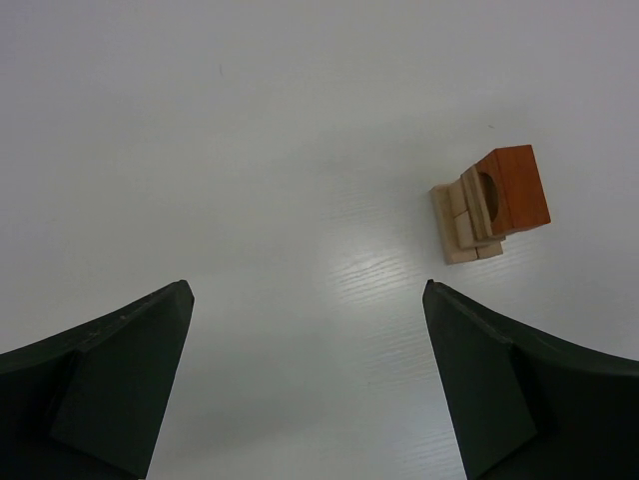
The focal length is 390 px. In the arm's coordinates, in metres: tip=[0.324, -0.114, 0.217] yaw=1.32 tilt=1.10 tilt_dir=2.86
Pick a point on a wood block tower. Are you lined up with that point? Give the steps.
Wood block tower: pixel (495, 200)
Spot straight below the gripper: (301, 314)
Error right in the image ≈ 0.147 m
Error up in the image ≈ 0.079 m
Image right, in the arm's axes = (cos(yaw), sin(yaw)) = (cos(1.32), sin(1.32)) = (0.248, 0.969)
Image up, in the arm's axes = (-sin(yaw), cos(yaw)) = (-0.969, 0.248)
Move = error right × image right + error up × image up = 0.147 × (0.248, 0.969) + 0.079 × (-0.969, 0.248) = (-0.040, 0.162) m
New position = tip + move = (0.324, -0.114) + (-0.040, 0.162) = (0.284, 0.048) m
Distance to move = √((-0.040)² + 0.162²) = 0.167 m
Lined up (within 0.02 m)? 0.167 ≥ 0.02, so no
